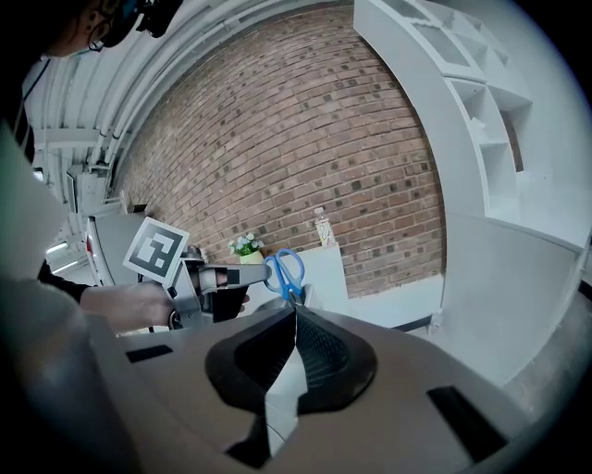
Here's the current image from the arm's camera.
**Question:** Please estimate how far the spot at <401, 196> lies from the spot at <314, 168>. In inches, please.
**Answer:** Close to 17.2 in.

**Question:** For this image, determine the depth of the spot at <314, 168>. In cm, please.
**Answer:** 61.3 cm or so.

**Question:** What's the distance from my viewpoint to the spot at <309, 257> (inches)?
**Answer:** That's 23.1 in.

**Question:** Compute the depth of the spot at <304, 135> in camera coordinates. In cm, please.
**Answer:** It's about 57.9 cm away.

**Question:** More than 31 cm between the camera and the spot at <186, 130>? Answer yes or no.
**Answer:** Yes.

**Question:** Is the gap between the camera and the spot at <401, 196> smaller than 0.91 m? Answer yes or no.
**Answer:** Yes.

